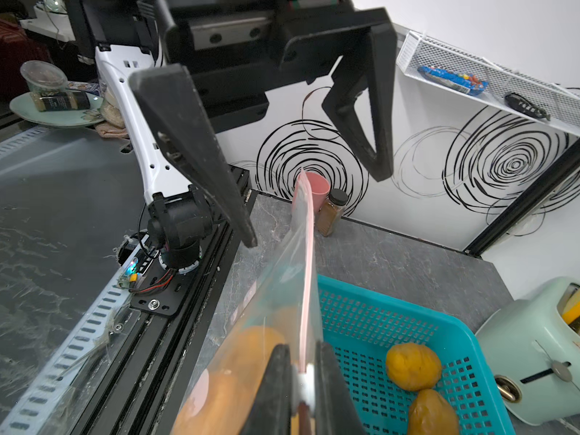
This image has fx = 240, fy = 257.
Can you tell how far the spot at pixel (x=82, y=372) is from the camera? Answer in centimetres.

32.2

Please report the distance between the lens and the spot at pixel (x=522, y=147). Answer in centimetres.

54.8

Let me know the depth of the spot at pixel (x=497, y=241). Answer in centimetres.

68.5

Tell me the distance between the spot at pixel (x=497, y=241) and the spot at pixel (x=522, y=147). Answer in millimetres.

266

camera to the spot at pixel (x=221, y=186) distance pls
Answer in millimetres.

107

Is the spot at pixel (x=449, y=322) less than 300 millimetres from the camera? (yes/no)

no

